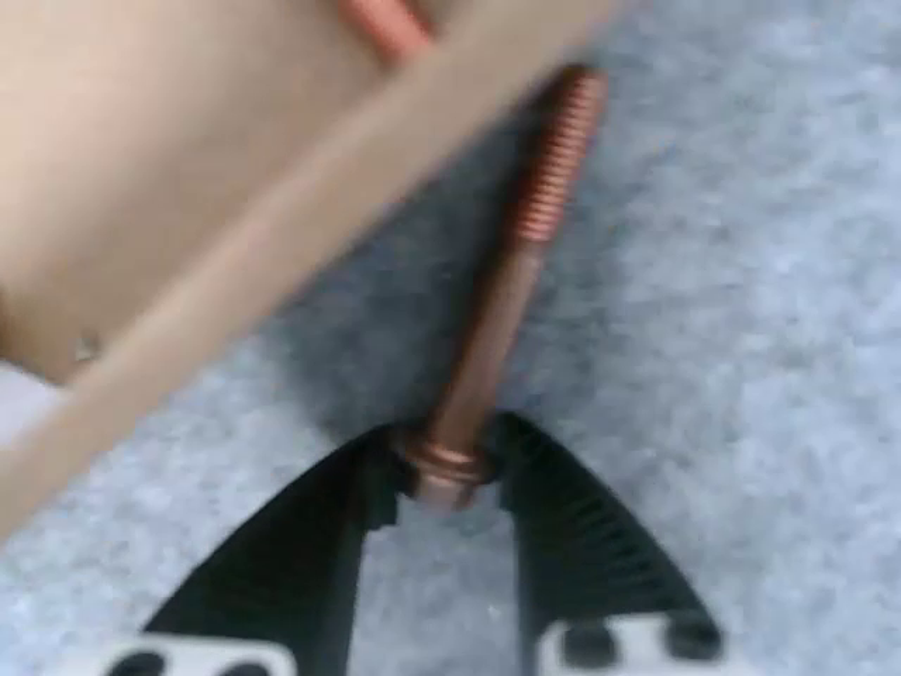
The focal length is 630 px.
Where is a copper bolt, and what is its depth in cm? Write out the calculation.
Pixel: (448, 461)
Edge pixels: (432, 502), (569, 69)
Span in pixels = √((569 - 432)² + (502 - 69)²) = 454 px
True span ≈ 7.2 cm
Distance from the camera = focal length · true span / span in pixels = 630 · 7.2 / 454 = 10.0 cm
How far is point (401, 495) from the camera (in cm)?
12.2
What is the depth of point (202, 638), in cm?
7.6
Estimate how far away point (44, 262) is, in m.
0.110
